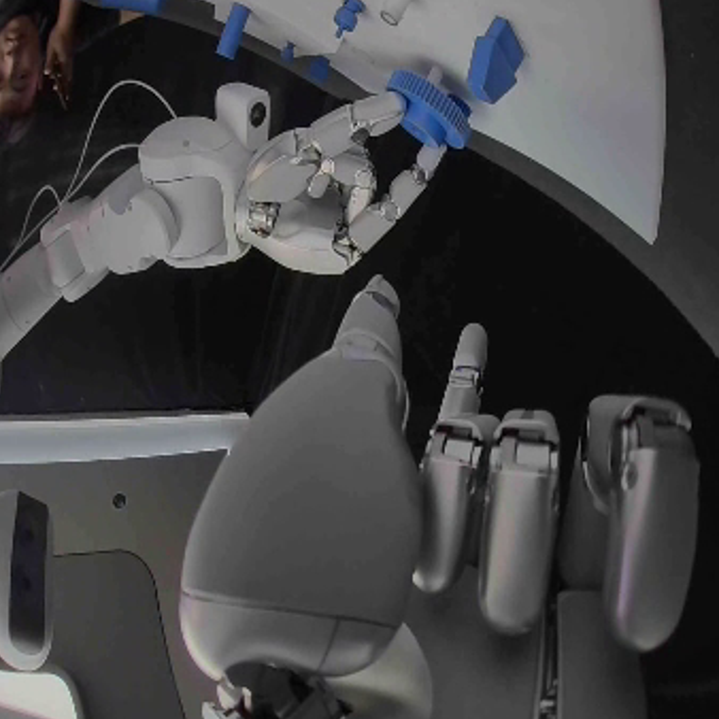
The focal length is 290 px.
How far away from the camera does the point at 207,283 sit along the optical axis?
1357 millimetres

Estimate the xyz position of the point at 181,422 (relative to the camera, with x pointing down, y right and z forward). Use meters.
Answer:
(0.284, -1.096, 1.573)

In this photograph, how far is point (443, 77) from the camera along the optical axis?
164 millimetres

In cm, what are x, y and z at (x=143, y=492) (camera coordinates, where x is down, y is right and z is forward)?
(59.7, -130.9, 138.1)

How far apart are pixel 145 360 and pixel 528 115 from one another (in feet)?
6.053

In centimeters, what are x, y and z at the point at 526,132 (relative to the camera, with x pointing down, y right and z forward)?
(-12.4, 10.6, 15.0)

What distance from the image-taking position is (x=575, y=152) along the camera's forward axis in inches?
4.76

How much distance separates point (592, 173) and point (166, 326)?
5.641 ft

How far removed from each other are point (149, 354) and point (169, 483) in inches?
24.86

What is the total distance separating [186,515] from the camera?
57.13 inches

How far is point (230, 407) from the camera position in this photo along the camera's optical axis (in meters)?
1.817

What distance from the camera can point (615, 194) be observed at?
0.115m

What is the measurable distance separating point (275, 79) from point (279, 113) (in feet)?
0.383

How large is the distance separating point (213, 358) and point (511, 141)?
5.601ft

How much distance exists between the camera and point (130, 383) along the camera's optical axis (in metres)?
1.438

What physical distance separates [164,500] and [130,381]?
59.9cm

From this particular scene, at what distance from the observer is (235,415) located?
1771mm

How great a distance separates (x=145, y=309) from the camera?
128.1 cm
